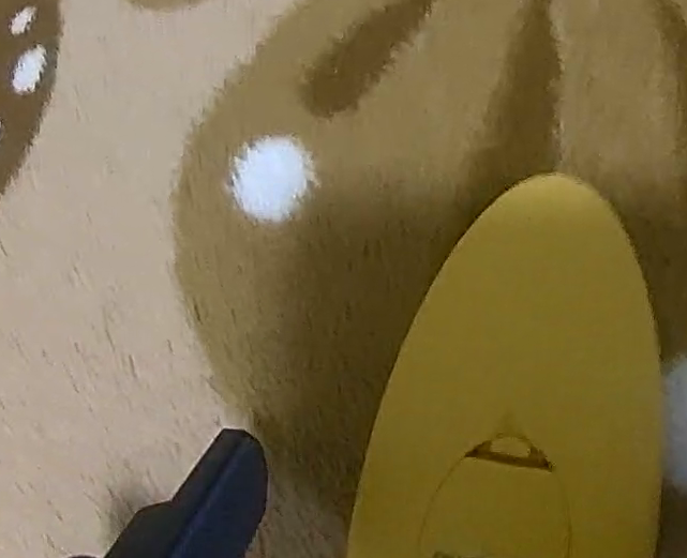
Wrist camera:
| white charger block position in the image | No white charger block in view. |
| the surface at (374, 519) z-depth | 11.3 centimeters. |
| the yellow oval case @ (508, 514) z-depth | 10.4 centimeters. |
